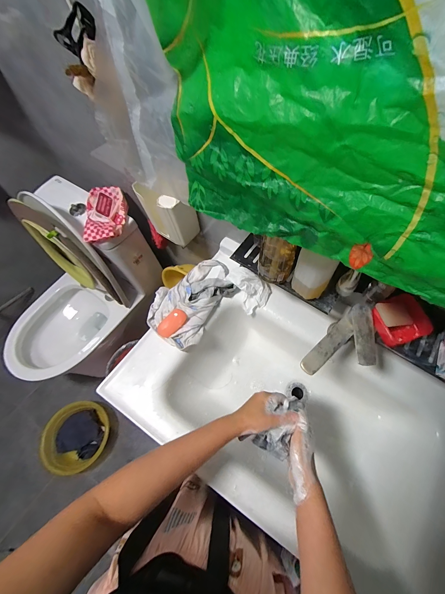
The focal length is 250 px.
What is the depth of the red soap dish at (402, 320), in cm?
48.8
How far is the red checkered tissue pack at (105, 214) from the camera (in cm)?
82.8
